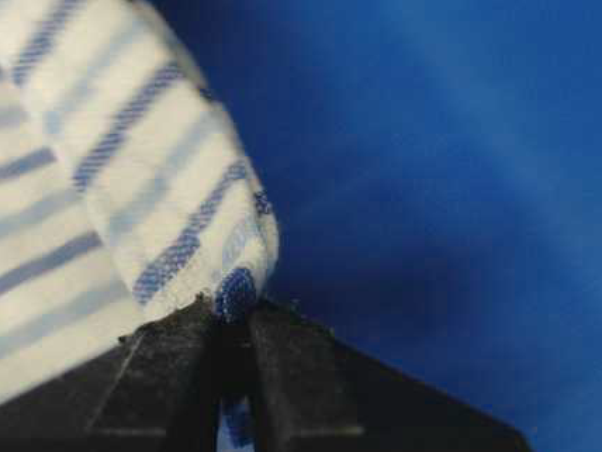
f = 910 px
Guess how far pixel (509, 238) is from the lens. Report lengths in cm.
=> 21.0 centimeters.
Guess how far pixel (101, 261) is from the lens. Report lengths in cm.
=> 20.9 centimeters.
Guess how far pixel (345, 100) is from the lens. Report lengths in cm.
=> 22.2 centimeters.
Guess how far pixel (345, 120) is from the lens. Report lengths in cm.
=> 22.0 centimeters.
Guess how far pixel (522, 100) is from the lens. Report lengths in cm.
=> 22.0 centimeters.
